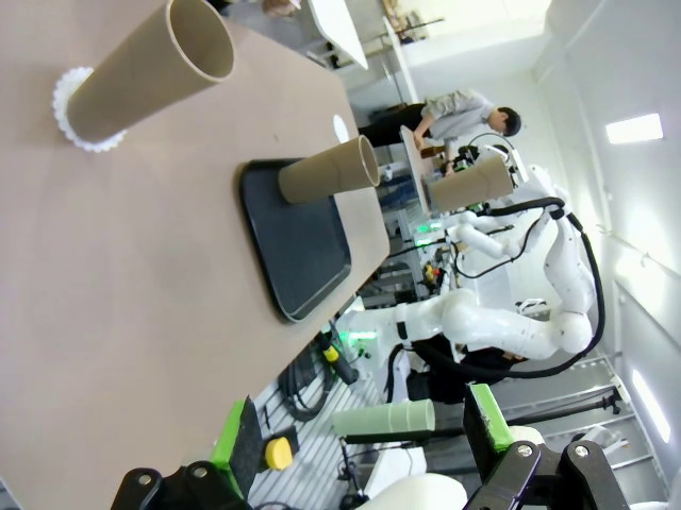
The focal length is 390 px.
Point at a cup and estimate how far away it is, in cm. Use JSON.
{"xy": [346, 167], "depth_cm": 59.4}
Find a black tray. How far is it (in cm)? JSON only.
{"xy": [299, 239], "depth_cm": 68.5}
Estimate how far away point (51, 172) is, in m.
0.270
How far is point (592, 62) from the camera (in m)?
2.678
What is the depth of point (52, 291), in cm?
25.9
